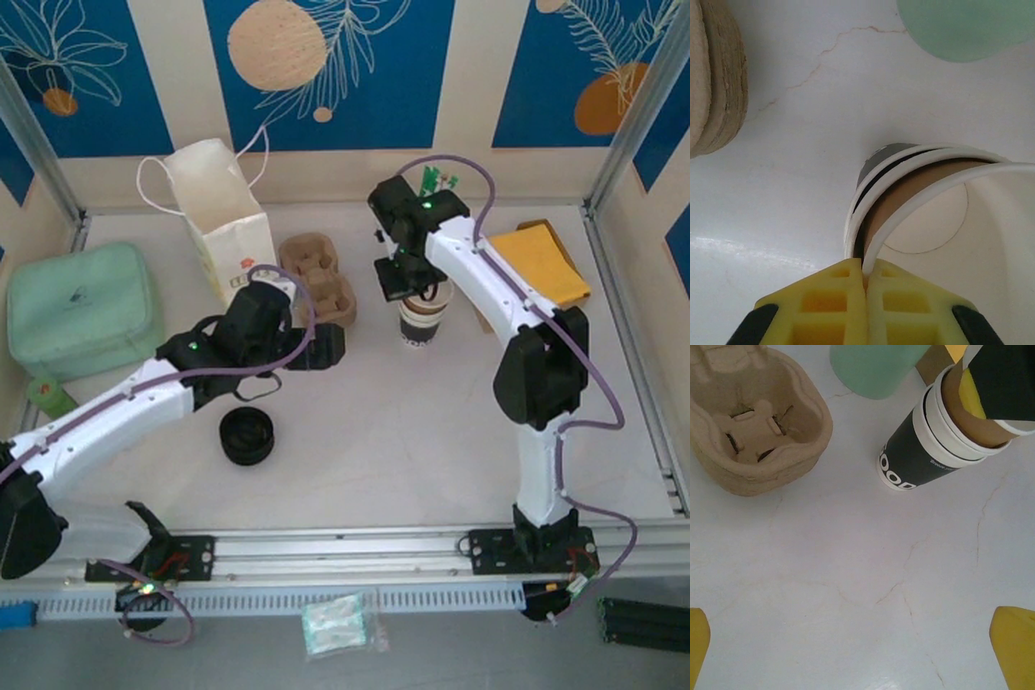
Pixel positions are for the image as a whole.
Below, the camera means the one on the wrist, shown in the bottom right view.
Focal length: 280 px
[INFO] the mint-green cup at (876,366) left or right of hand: Right.
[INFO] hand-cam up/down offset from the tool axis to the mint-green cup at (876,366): Up: 8.8cm.
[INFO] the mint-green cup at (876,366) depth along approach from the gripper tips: 30.5cm.
